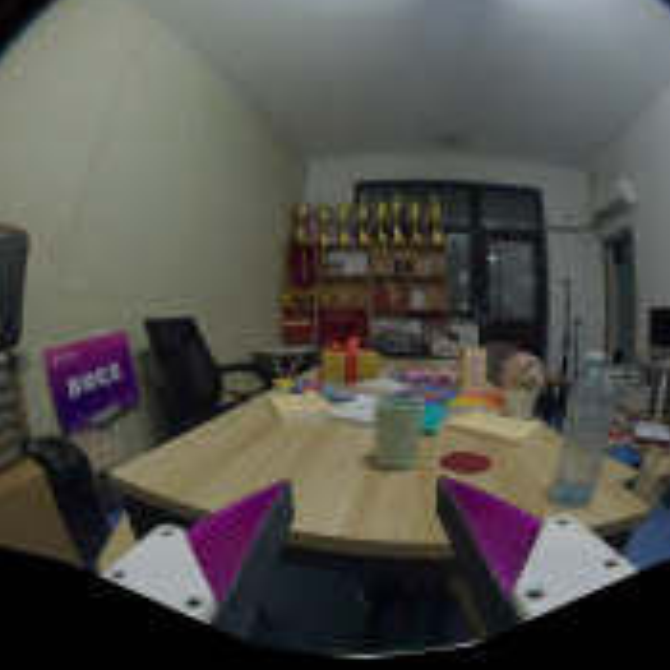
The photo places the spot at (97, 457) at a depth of 3.5 ft.
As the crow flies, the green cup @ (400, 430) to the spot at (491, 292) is 11.6 ft.
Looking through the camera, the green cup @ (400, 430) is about 1.6 ft away.
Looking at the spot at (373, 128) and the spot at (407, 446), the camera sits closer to the spot at (407, 446).
